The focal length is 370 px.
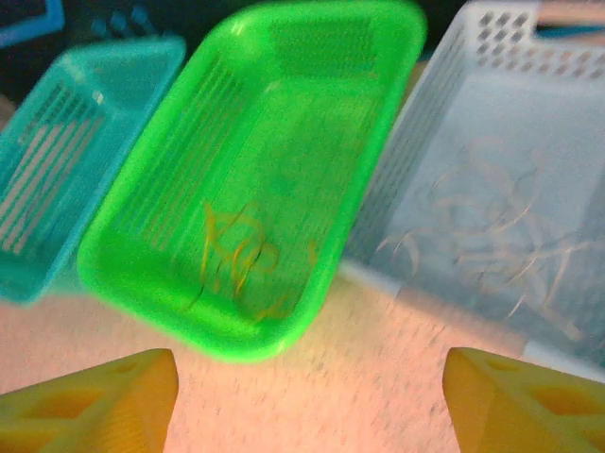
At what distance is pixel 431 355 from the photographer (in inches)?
12.01

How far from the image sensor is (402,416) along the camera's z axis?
11.53 inches

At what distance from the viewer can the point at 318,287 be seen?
0.850ft

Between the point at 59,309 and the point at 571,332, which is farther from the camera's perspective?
the point at 59,309

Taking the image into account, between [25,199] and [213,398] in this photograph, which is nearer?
[213,398]

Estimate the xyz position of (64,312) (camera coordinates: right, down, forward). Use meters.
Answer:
(-0.303, 0.105, 0.465)

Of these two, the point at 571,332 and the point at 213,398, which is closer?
the point at 571,332

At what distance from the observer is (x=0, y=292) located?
35.9cm

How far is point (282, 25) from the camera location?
1.428 ft

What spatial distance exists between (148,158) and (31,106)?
27.0 centimetres

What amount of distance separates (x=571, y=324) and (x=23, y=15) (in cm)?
73.6

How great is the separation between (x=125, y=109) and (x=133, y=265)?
33.2 cm

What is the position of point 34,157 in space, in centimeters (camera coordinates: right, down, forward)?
(-39.2, -10.7, 53.3)

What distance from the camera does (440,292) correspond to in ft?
1.05

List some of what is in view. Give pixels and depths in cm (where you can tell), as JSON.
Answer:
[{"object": "yellow cords", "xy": [241, 260]}, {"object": "green basket", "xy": [322, 94], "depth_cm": 47.2}, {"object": "white cords", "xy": [501, 236]}, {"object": "pale basket", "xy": [416, 170], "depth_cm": 37.7}]

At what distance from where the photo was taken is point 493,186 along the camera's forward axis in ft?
1.13

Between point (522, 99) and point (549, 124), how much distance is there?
0.04 metres

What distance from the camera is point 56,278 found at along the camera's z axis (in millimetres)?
348
